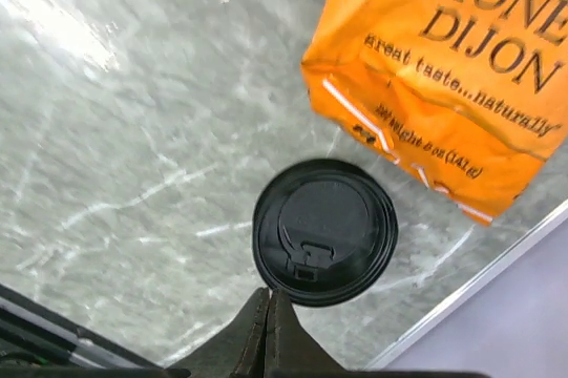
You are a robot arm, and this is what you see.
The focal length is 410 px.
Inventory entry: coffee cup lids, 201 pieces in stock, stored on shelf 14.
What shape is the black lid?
Round.
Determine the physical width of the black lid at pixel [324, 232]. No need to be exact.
~9 cm
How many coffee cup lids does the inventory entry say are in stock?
201 pieces.
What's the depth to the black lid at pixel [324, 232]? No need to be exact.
~27 cm
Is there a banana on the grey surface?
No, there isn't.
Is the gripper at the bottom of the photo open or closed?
It looks closed.
